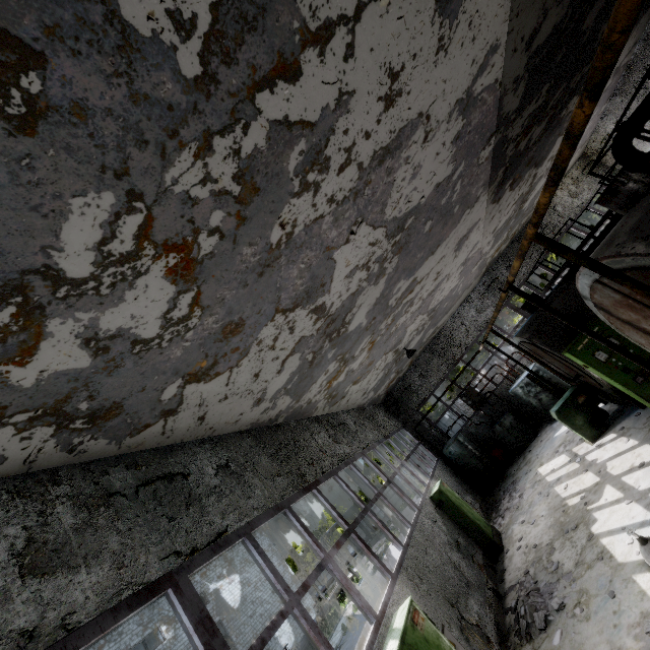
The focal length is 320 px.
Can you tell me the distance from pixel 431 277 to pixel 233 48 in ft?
31.4

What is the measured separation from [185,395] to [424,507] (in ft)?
29.4

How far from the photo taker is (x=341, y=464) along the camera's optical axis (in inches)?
368

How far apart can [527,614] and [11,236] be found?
10.4 meters

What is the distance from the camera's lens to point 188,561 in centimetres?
416

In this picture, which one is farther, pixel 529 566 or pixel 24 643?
pixel 529 566

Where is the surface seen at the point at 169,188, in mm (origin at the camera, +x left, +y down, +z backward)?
(1441, -1263, -3004)

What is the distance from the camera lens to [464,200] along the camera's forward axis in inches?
352

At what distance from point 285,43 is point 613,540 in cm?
995

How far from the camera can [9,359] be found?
9.50 feet

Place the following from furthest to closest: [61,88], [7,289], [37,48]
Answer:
[7,289], [61,88], [37,48]

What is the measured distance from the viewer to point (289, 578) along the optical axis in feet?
114

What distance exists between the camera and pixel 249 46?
9.09 ft

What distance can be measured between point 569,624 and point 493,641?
5.43 feet

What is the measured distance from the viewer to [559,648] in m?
5.82

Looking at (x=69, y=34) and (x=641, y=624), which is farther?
(x=641, y=624)

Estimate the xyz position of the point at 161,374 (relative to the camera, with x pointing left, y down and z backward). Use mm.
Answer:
(2220, 671, -4426)

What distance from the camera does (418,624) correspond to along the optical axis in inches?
201

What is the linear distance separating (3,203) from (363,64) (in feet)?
12.3

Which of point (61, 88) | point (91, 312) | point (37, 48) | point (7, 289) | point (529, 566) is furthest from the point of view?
point (529, 566)

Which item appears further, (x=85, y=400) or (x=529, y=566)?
(x=529, y=566)

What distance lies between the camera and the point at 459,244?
1120cm

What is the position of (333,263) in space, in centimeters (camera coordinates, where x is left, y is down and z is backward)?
(-16, -112, -593)
